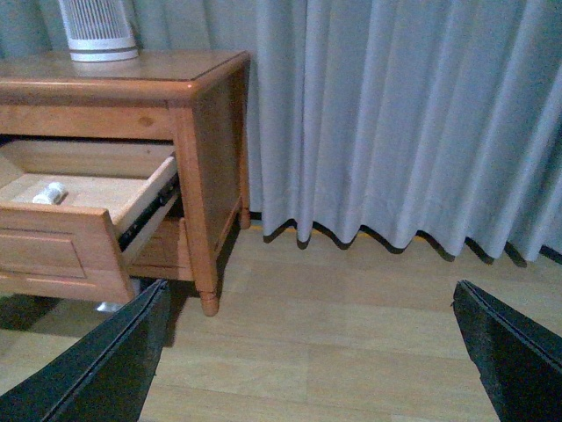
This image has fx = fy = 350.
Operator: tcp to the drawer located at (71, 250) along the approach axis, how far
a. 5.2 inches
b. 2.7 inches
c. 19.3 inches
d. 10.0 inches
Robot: d.
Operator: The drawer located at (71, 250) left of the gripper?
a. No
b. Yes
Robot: b.
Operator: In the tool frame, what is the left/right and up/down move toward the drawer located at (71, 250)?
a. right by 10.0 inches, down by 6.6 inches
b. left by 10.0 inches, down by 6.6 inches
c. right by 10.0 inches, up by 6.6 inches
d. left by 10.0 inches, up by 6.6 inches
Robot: b.
